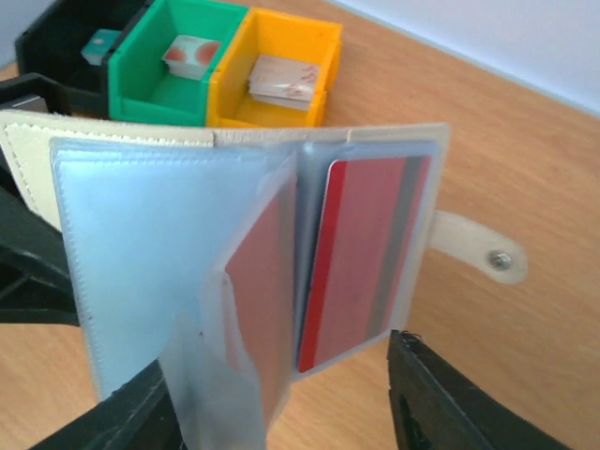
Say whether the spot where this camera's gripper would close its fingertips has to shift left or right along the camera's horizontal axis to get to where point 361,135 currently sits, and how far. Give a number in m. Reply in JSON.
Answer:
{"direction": "right", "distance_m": 0.019}

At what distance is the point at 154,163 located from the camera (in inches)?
3.50

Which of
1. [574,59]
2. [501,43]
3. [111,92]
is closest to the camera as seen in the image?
[111,92]

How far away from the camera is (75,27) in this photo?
0.490 metres

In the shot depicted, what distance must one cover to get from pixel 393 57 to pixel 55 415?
1.896 feet

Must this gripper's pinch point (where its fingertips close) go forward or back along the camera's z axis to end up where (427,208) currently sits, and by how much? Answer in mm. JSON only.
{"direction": "forward", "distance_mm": 43}

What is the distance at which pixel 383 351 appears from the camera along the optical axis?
34.1 cm

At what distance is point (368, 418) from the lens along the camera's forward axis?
31.4 cm

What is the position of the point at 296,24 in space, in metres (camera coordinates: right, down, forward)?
(-0.001, -0.244, 0.453)

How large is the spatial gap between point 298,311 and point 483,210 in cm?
35.8

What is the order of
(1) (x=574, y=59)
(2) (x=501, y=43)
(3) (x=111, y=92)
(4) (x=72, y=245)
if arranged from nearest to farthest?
(4) (x=72, y=245), (3) (x=111, y=92), (1) (x=574, y=59), (2) (x=501, y=43)

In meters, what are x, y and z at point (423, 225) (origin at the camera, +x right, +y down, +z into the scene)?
(0.048, 0.001, 0.141)

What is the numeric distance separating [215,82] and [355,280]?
12.98 inches

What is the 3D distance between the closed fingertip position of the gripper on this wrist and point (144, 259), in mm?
48

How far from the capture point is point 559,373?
1.091 feet

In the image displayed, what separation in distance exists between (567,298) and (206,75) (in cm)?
44.0

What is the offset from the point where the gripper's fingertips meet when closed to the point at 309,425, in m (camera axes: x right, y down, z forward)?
(0.010, 0.138, 0.216)

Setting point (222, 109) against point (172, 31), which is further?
point (172, 31)

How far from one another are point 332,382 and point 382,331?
0.645 ft

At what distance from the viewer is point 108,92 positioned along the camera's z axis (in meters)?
0.421

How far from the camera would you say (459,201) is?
0.419 m

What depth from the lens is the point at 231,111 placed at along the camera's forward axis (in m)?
0.448

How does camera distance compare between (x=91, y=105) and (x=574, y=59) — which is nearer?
(x=91, y=105)

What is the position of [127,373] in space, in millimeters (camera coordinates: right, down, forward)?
(-51, 45, 109)

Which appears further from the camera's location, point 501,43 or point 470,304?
point 501,43

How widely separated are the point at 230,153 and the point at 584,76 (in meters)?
0.586

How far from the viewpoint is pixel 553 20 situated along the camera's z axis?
45.7cm
